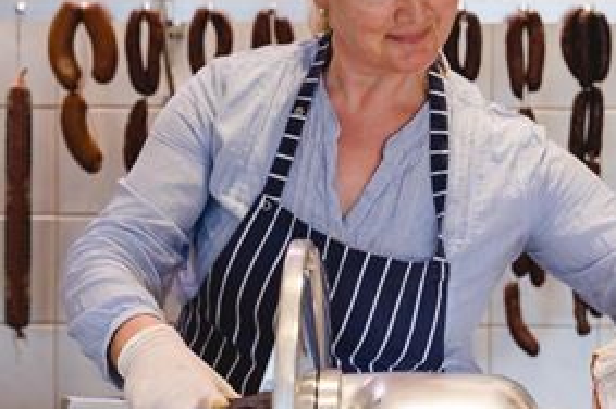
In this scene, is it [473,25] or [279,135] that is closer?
[279,135]

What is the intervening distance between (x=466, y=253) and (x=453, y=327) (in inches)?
5.2

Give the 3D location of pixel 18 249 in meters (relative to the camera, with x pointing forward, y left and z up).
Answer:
(3.65, 0.67, -0.10)

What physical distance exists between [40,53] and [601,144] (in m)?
1.42

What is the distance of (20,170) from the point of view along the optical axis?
11.9 feet

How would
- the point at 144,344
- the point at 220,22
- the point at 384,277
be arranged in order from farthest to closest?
the point at 220,22, the point at 384,277, the point at 144,344

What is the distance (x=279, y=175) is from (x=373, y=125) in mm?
184

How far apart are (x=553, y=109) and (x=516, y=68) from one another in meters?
0.50

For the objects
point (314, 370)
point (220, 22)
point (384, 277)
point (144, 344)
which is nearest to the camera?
point (314, 370)

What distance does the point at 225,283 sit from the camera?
9.04 feet

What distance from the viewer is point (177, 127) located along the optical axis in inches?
108

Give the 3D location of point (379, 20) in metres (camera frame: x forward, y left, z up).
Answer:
(2.57, -0.12, 0.30)

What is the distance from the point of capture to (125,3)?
3663mm

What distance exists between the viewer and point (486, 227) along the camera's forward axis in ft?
8.76

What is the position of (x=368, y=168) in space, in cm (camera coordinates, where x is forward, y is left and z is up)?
(272, -10, 6)

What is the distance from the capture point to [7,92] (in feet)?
12.8

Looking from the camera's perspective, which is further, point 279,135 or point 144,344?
point 279,135

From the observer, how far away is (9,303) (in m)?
3.68

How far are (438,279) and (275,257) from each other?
0.28 m

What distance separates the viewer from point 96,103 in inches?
158

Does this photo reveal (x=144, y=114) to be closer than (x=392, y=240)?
No

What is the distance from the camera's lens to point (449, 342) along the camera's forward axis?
272cm

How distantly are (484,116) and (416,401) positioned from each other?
58.1 inches
